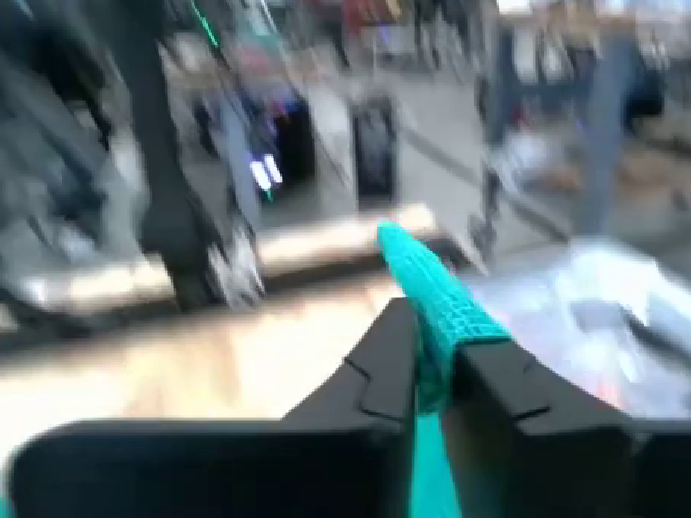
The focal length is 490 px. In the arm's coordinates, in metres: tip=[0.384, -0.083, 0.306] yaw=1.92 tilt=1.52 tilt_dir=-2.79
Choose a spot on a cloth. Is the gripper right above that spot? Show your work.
Cloth: pixel (456, 321)
Going straight down, the gripper lands at: (422, 325)
Error right in the image ≈ 0.006 m
Error up in the image ≈ -0.017 m
Image right, in the arm's axes = (cos(yaw), sin(yaw)) = (cos(1.92), sin(1.92)) = (-0.342, 0.940)
Image up, in the arm's axes = (-sin(yaw), cos(yaw)) = (-0.940, -0.342)
Move = error right * image right + error up * image up = 0.006 * (-0.342, 0.940) + (-0.017) * (-0.940, -0.342) = (0.014, 0.011) m
Target = tip + move = (0.384, -0.083) + (0.014, 0.011) = (0.398, -0.072) m
Distance to move = sqrt(0.014^2 + 0.011^2) = 0.018 m
Lined up (within 0.02 m)? 0.018 < 0.02, so yes
